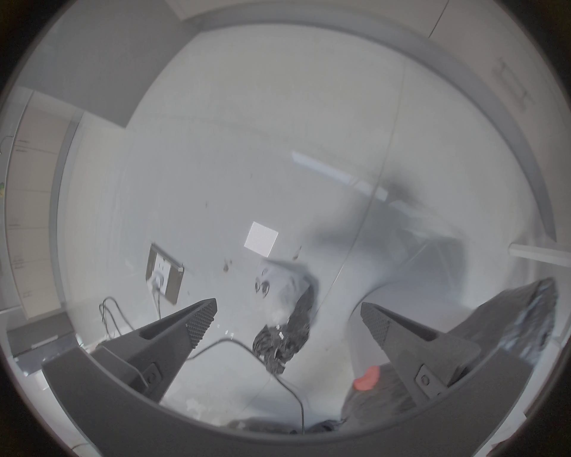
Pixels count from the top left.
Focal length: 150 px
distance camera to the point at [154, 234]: 28.9 centimeters
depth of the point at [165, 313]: 29.4 centimeters
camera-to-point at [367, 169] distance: 24.0 centimeters
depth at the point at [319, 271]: 25.0 centimeters
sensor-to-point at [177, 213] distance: 28.0 centimeters
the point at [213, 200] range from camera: 27.0 centimeters
